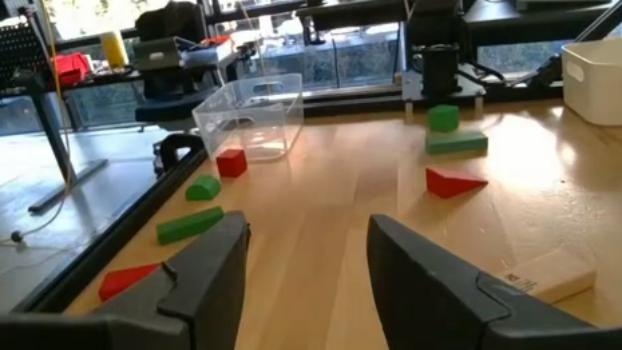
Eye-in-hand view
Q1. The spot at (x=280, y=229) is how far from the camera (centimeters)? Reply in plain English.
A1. Seen from the camera, the spot at (x=280, y=229) lies at a depth of 45.7 centimeters.

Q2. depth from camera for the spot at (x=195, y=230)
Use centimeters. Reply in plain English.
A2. Along the camera's viewing axis, the spot at (x=195, y=230) is 46.8 centimeters out.

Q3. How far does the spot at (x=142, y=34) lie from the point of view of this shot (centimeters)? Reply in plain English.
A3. The camera is separated from the spot at (x=142, y=34) by 210.2 centimeters.

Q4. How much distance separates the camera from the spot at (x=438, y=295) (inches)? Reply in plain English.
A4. The spot at (x=438, y=295) appears at a camera distance of 2.8 inches.

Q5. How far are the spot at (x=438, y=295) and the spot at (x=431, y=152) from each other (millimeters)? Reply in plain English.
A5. distance from the spot at (x=438, y=295) to the spot at (x=431, y=152) is roughly 525 millimeters

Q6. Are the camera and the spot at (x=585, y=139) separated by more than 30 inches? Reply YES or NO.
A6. NO

